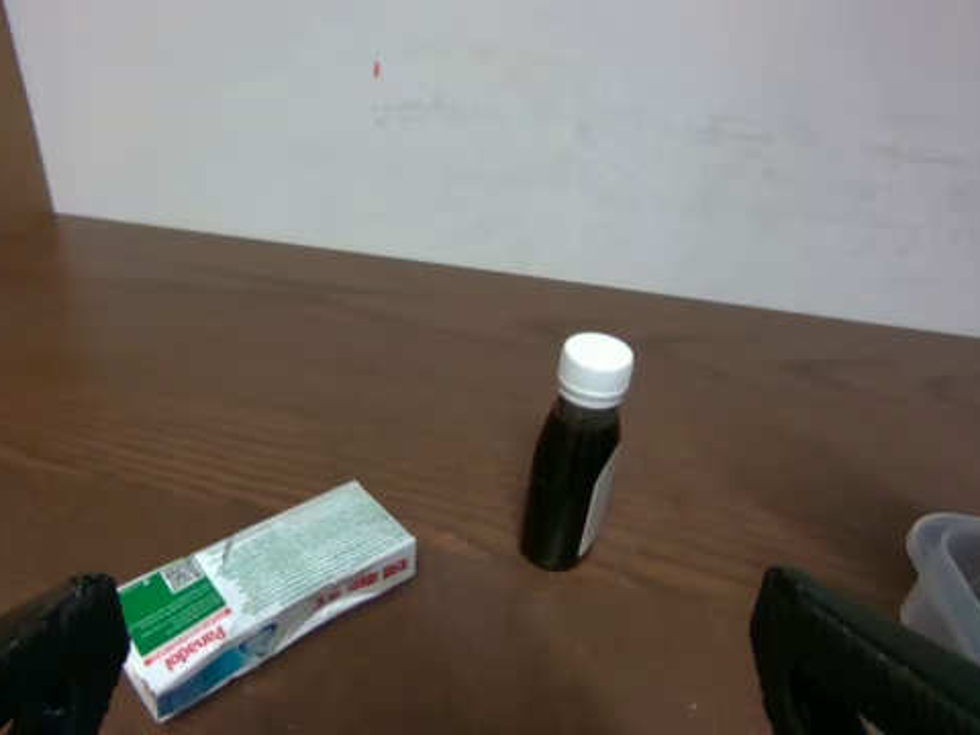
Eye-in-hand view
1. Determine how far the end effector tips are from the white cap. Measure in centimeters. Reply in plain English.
Approximately 19.4 cm.
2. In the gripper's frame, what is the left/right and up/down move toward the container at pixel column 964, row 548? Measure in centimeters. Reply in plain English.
It's 17.6 cm right and 7.4 cm down in the gripper's frame.
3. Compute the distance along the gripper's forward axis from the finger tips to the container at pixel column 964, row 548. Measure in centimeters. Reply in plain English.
I'd say 9.5 cm.
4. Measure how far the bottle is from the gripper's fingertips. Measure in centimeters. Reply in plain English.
Roughly 20.8 cm.
